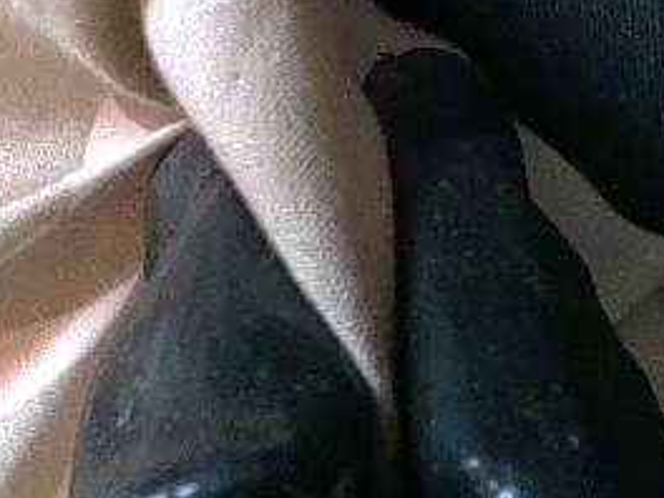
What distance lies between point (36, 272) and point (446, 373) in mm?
48

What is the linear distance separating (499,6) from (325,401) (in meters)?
0.061

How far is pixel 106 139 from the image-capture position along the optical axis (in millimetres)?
90

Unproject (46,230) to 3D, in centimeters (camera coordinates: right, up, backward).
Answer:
(-2.6, 0.2, -9.1)

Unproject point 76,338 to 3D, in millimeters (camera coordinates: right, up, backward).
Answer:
(-24, -8, -94)

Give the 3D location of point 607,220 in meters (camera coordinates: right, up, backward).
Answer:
(0.029, 0.003, -0.110)

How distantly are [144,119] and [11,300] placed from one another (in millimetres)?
22

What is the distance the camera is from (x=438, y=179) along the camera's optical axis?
6.7cm

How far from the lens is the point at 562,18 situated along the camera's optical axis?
0.338 feet

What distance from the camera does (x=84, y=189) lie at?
0.090 meters

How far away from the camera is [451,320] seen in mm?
61

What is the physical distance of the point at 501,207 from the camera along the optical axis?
0.065 metres

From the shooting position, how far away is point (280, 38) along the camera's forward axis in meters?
0.066

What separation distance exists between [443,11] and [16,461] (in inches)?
2.42

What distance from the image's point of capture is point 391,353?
6.2 centimetres

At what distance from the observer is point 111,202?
91 mm
